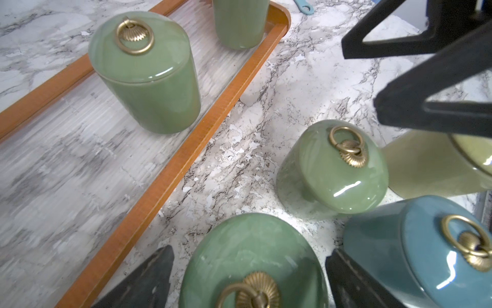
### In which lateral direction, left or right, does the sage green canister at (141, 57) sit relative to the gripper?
Confirmed: left.

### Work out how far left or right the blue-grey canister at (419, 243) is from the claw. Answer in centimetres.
11.5 centimetres to the right, more or less.

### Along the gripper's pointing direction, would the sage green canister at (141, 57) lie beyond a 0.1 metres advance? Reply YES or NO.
NO.

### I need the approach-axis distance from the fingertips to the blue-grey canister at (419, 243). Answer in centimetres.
About 1.7 centimetres, forward only.

